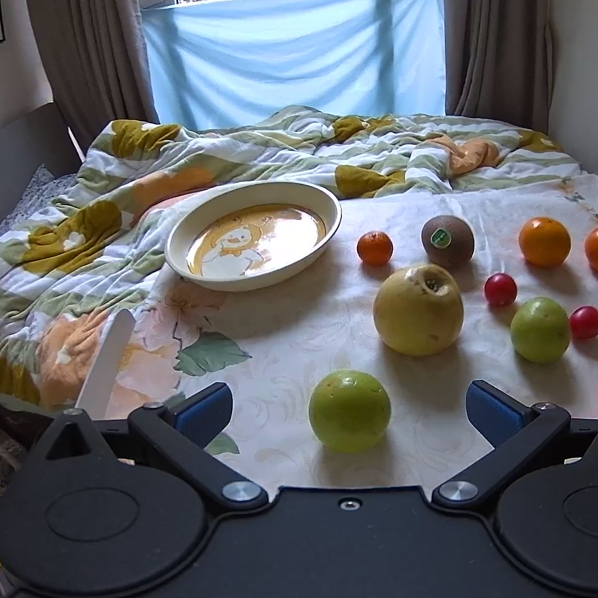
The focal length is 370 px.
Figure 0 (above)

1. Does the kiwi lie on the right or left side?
right
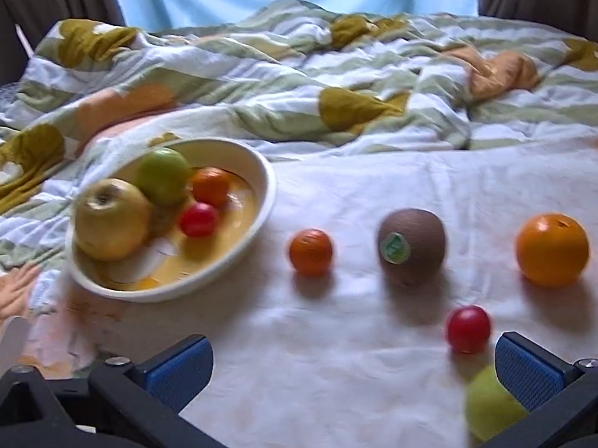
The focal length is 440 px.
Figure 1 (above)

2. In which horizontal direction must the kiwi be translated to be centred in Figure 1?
left
